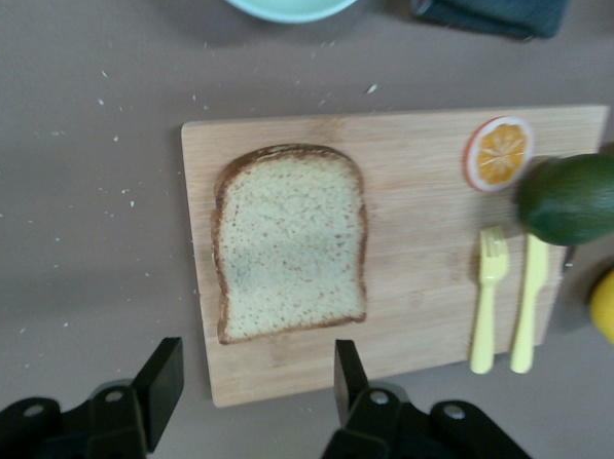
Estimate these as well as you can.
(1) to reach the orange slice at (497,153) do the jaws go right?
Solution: yes
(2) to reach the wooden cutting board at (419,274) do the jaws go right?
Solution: yes
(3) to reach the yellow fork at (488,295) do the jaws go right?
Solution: yes
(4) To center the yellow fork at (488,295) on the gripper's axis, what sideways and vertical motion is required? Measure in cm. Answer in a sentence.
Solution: The in-plane displacement from the gripper axis to the yellow fork at (488,295) amounts to 19.0 centimeters right and 3.4 centimeters down.
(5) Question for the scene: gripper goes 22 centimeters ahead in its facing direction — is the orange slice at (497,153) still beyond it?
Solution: no
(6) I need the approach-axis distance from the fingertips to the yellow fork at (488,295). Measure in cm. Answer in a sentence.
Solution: The yellow fork at (488,295) lies ahead of the gripper tips, along the gripper axis, by 18.2 centimeters.
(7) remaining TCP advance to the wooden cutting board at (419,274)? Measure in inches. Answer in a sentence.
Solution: The along-axis distance from the fingertips to the wooden cutting board at (419,274) works out to 6.6 inches.
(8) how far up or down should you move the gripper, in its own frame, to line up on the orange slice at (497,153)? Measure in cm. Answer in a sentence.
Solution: The TCP, moving up or down in the end effector's frame to center on the orange slice at (497,153), needs to go 8.9 centimeters up.
